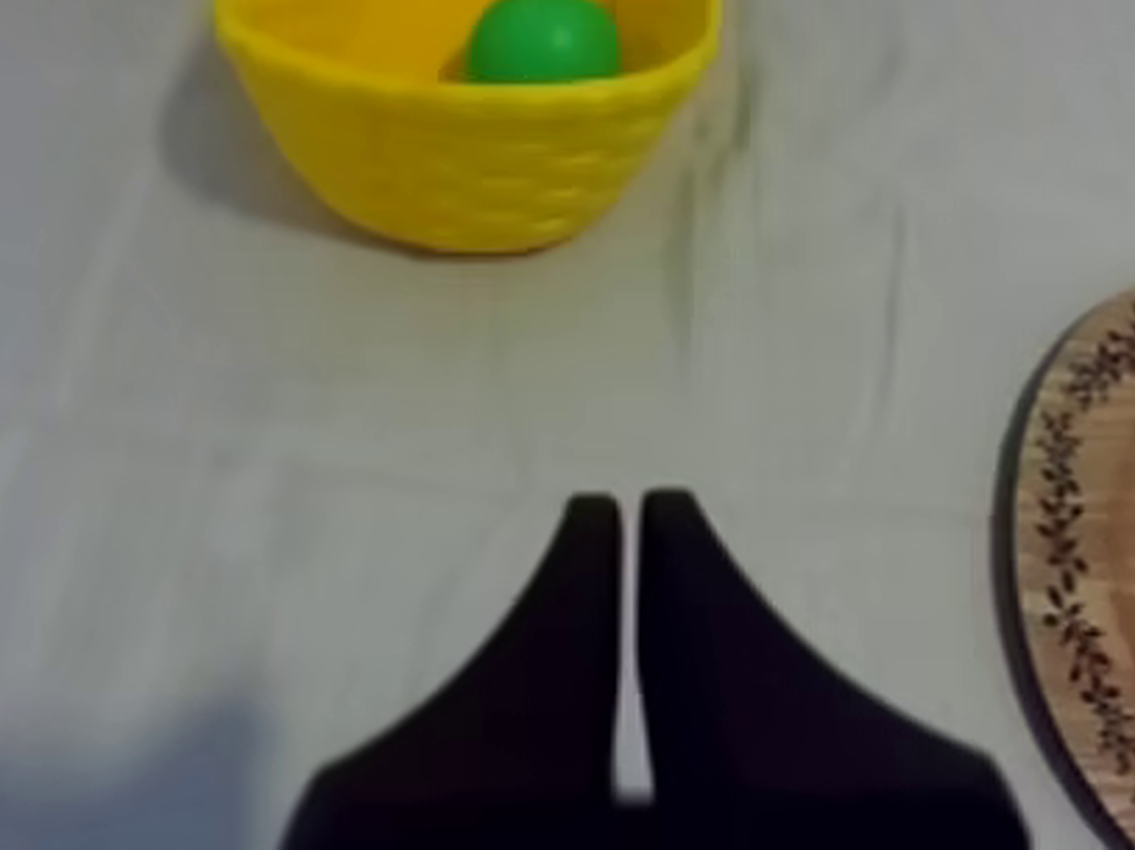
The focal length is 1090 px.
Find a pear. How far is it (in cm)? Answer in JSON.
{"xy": [542, 34], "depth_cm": 44.9}
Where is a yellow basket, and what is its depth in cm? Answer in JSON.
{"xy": [472, 165], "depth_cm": 39.1}
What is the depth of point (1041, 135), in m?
0.55
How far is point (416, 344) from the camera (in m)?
0.44
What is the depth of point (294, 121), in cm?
39.0
